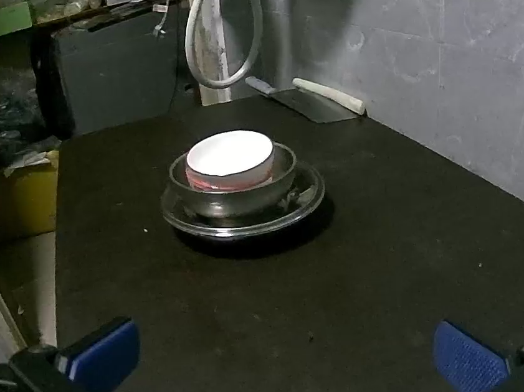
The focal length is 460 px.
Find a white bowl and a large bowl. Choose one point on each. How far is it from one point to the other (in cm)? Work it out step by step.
White bowl: at (227, 161), depth ≈ 44.7 cm
Large bowl: at (206, 203), depth ≈ 42.9 cm
Difference across the image ≈ 4.4 cm
Depth difference = 44.7 - 42.9 = 1.8 cm
Straight-line distance = √(difference across the image² + depth difference²) = √(4.4² + 1.8²) = 4.8 cm
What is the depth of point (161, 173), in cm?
60.6
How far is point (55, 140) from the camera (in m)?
1.805
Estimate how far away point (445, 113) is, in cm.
56.9
